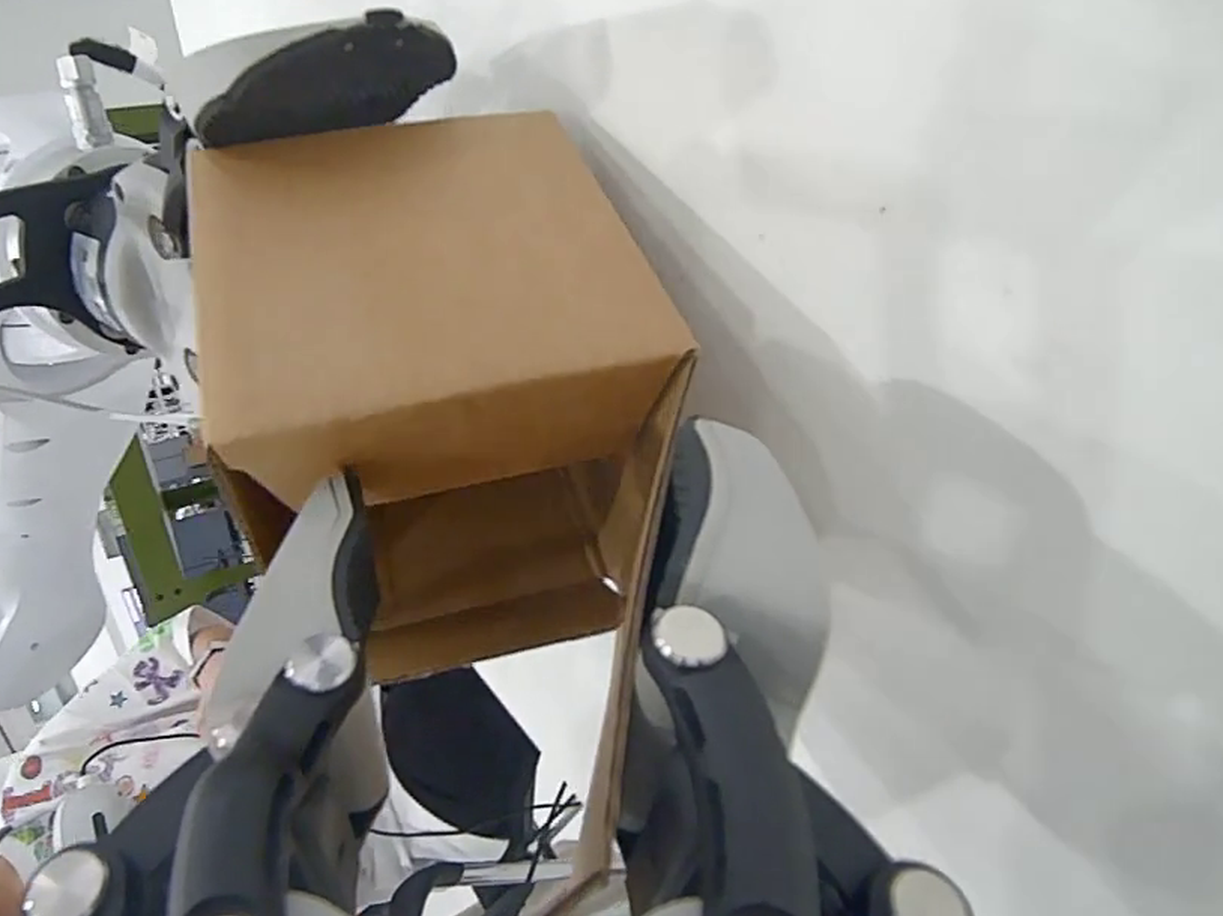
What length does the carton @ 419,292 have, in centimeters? 11.6
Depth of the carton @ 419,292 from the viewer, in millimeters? 124
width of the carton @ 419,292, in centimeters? 8.1
